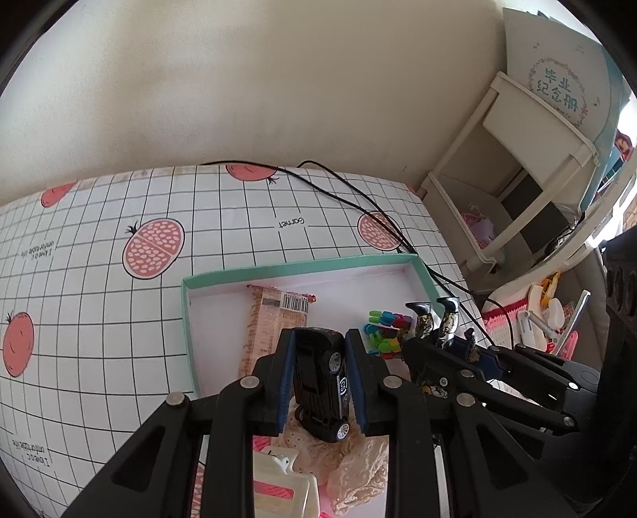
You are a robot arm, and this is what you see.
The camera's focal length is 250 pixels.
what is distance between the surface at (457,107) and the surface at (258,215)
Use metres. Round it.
0.40 metres
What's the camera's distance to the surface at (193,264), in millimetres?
195 millimetres
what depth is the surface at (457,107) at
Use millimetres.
311 millimetres
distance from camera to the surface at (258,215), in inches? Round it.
10 inches
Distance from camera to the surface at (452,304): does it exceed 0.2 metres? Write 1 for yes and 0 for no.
0
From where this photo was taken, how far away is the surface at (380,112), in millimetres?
319 millimetres
